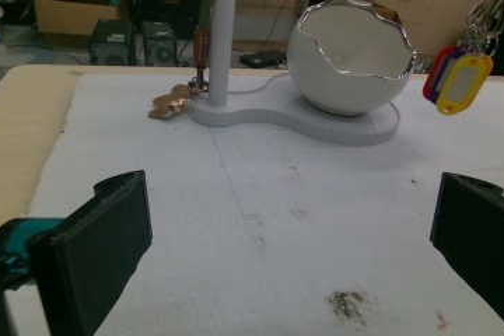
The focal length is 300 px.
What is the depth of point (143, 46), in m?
1.545
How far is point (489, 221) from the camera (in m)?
0.073
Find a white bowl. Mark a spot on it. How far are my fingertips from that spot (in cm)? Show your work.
Where the fingertips would meet: at (288, 184), depth ~ 11.2 cm
White bowl: at (350, 49), depth ~ 37.3 cm
Ahead = object depth - fingertip depth = 37.3 - 11.2 = 26.1 cm
Right of the fingertips ~ 10.2 cm
Down from the fingertips ~ -15.1 cm
Distance = sqrt(ahead**2 + right**2 + down**2) = sqrt(26.1**2 + 10.2**2 + (-15.1)**2) = 31.8 cm
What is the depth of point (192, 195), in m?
0.224
